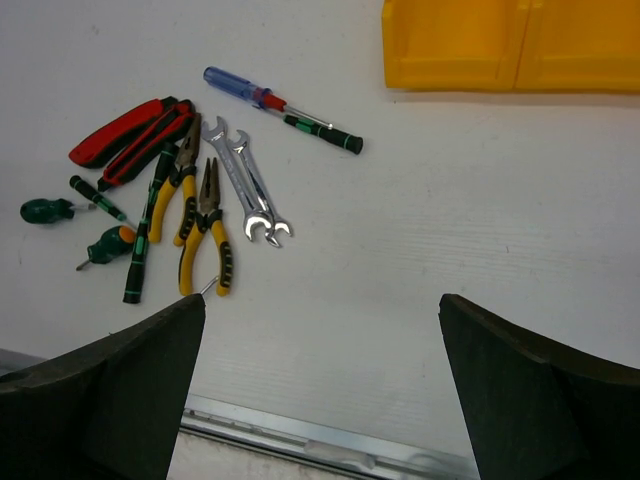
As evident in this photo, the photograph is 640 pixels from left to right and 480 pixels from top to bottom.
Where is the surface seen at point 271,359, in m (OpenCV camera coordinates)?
(-0.055, 0.119, 0.402)

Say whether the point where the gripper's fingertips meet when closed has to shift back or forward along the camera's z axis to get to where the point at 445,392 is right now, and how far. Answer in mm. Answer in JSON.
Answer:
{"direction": "forward", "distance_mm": 203}

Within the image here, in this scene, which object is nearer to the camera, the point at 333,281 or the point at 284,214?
the point at 333,281

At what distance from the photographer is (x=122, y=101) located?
51.6 cm

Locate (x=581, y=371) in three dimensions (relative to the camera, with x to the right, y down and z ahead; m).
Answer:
(0.048, 0.024, 0.073)

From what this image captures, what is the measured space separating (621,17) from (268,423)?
0.51 metres

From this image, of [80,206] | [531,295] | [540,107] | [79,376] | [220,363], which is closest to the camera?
[79,376]

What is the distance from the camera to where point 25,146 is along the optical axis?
0.55m

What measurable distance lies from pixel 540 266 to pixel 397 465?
0.22 metres

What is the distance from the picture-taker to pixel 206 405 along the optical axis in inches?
16.32

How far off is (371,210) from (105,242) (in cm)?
30.5

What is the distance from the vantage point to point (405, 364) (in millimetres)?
365

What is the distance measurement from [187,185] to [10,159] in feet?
1.04

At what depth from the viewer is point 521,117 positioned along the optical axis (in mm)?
371

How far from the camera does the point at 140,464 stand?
0.10m

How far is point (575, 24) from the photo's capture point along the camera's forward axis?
1.204 ft

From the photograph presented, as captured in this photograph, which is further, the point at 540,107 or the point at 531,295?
the point at 540,107

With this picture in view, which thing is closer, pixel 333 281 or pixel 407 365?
pixel 407 365

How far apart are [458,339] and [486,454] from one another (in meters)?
0.03

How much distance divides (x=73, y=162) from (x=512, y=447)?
1.868 feet

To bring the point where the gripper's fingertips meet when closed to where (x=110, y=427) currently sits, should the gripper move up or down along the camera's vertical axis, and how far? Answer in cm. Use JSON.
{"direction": "down", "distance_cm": 1.7}

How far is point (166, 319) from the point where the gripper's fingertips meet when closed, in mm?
56

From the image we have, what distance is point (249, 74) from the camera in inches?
18.38

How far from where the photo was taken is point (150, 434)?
0.10 metres

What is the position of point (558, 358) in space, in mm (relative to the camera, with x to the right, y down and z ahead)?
(50, 25, 83)

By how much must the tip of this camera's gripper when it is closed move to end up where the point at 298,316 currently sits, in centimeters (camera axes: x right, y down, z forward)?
(-2.5, 5.2, 25.2)

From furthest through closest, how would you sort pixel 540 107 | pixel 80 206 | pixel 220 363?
pixel 80 206 → pixel 220 363 → pixel 540 107
